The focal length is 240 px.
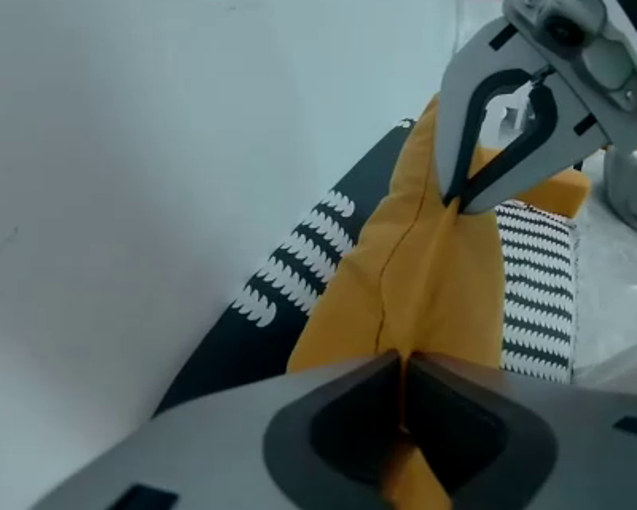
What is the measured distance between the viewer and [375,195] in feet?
1.73

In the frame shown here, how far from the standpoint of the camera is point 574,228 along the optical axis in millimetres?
503

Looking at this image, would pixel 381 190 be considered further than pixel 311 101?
Yes

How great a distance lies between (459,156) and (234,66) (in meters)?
0.31

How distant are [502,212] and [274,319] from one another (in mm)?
735

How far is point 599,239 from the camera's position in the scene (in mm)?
672

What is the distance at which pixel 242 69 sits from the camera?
0.905 feet

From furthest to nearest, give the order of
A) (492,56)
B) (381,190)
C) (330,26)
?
(381,190)
(330,26)
(492,56)

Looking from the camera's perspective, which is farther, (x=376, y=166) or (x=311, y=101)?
(x=376, y=166)

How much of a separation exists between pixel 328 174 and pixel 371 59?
298 mm

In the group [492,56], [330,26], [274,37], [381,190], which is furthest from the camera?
[381,190]

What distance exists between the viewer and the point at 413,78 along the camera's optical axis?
61.3 cm

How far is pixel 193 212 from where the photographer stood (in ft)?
1.03

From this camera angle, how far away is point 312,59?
13.54 inches

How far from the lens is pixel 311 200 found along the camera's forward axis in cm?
47.8

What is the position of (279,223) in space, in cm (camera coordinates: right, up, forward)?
(-7.0, 5.4, 43.8)

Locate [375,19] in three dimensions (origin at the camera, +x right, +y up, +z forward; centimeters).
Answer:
(8.6, 53.0, 39.0)

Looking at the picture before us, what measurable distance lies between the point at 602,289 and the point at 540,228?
1.970ft

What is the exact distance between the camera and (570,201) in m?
0.48

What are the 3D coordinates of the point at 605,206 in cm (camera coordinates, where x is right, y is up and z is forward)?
(164.3, 25.7, 72.5)

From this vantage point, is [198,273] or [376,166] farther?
[376,166]

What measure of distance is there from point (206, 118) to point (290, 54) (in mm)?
170

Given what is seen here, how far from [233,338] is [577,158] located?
1.474 feet
